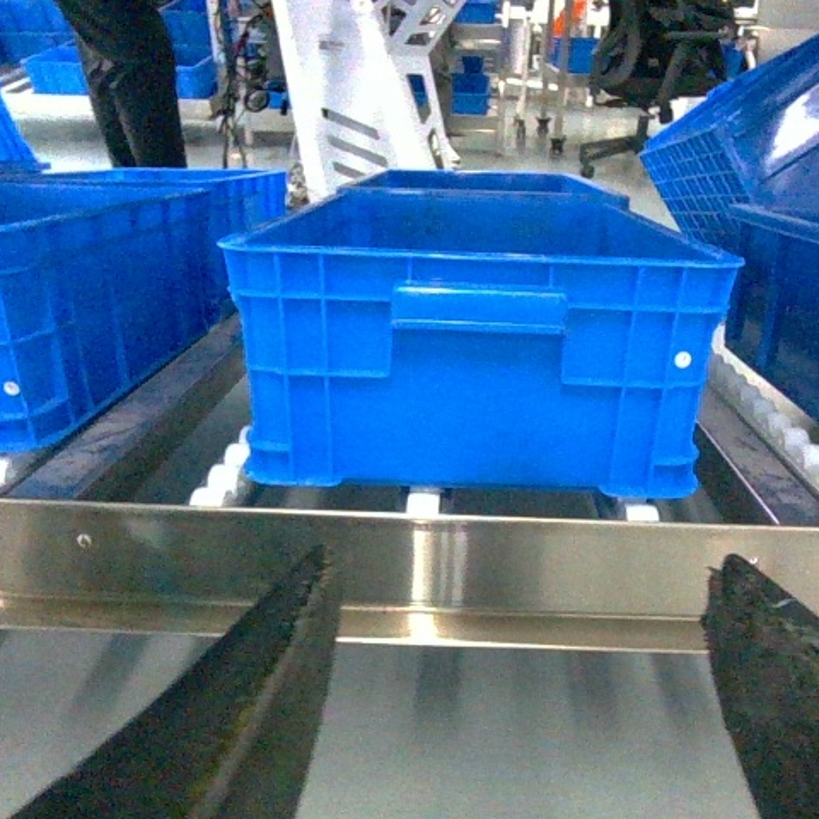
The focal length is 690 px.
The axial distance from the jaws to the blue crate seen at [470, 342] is 31.3 cm.
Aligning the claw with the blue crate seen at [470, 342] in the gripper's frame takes 0.5 cm to the left and 9.8 cm down.
